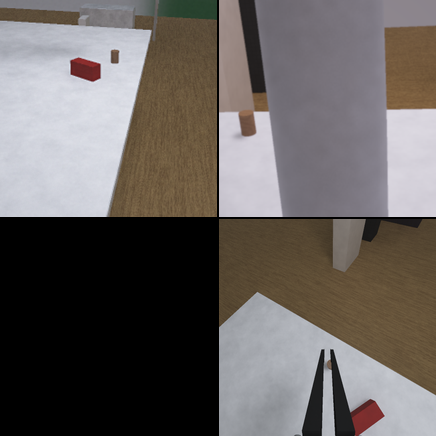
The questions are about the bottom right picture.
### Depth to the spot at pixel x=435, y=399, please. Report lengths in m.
0.41 m

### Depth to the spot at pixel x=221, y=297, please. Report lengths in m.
1.51 m

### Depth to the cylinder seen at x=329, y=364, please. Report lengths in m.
0.42 m

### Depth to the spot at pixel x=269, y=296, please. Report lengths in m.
1.49 m

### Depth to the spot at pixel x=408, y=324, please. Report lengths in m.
1.26 m

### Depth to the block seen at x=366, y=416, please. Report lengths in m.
0.35 m

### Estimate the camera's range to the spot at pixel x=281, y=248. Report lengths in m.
1.90 m

